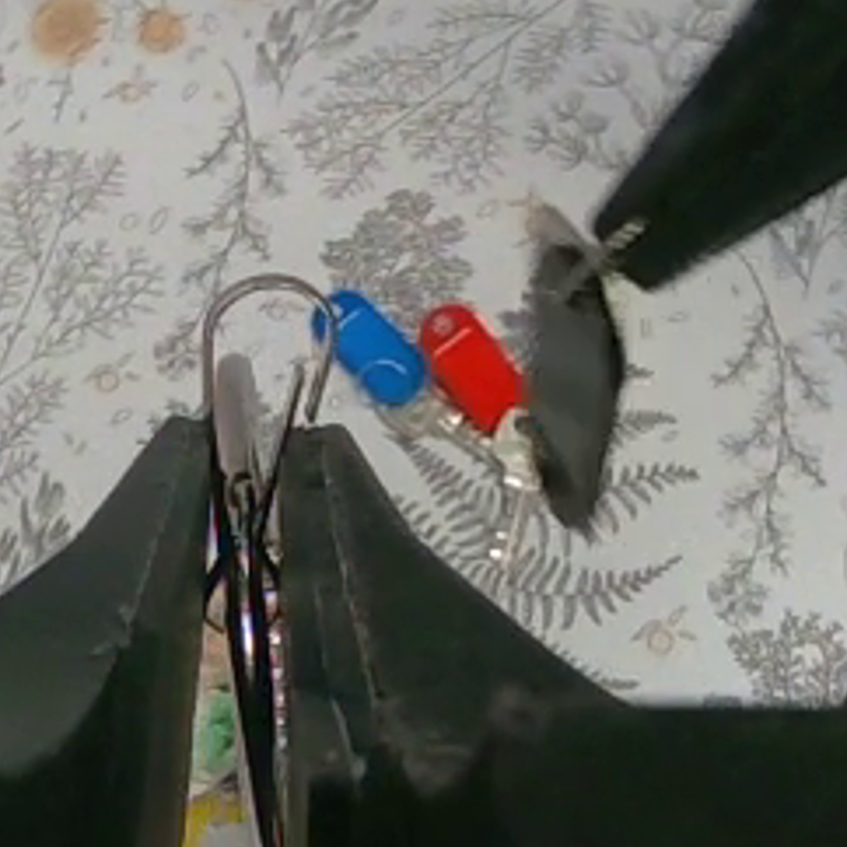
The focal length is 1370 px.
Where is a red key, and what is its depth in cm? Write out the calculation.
Position in the image: (467, 365)
Endpoints: (428, 315), (509, 412)
Apparent size = sqrt((509 - 428)**2 + (412 - 315)**2) = 126 px
Physical size ~ 4.2 cm
Depth = focal length * physical size / apparent size = 1370 * 4.2 / 126 = 45.7 cm
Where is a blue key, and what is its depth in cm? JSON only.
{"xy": [376, 351], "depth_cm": 46.6}
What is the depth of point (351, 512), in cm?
11.1
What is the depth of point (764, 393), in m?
0.455
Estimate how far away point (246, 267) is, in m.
0.494
